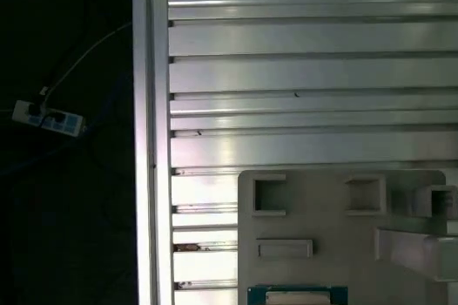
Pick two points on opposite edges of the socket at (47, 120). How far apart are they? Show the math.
Real size ≈ 7.4 cm
Opposite edges: (46, 129), (51, 108)
Apparent size = √((51 − 46)² + (129 − 108)²) = 22 px
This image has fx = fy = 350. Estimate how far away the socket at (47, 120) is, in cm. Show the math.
Depth = focal length × real size ÷ apparent size = 350 × 7.4 ÷ 22 = 117.7 cm
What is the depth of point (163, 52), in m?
0.365
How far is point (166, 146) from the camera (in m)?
0.363
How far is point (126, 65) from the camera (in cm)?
119.1
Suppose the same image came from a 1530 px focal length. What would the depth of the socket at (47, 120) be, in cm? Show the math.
Depth = focal length × real size ÷ apparent size = 1530 × 7.4 ÷ 22 = 514.6 cm
